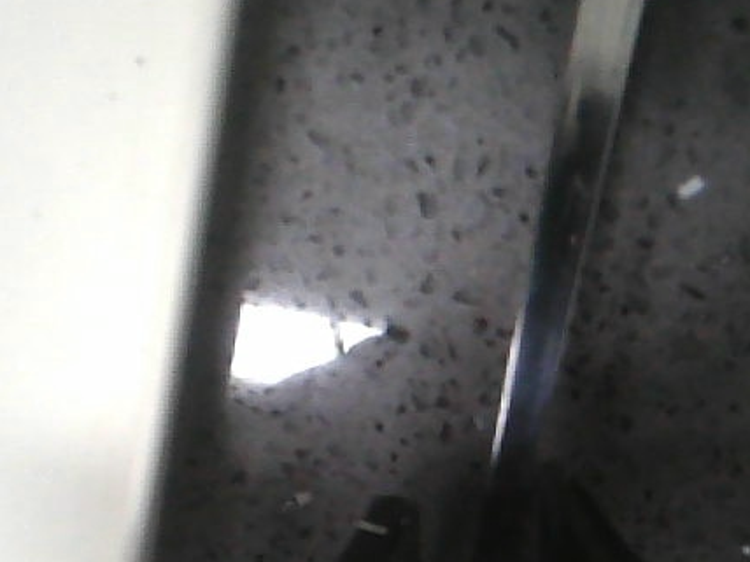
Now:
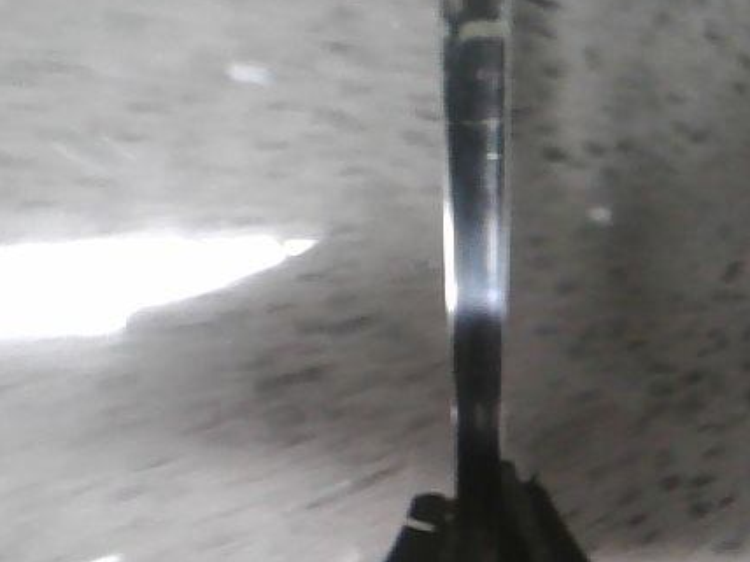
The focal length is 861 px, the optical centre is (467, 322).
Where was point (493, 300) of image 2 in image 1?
moved
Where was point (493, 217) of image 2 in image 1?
moved
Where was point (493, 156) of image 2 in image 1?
moved
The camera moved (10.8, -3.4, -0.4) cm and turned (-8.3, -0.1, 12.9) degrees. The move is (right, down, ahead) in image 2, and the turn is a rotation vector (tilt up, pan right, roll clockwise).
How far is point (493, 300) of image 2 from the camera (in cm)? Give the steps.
In image 1: it moved, so can't triangulate
Estimated depth ~ 11.5 cm
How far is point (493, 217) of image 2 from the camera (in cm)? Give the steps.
In image 1: it moved, so can't triangulate
Estimated depth ~ 11.3 cm
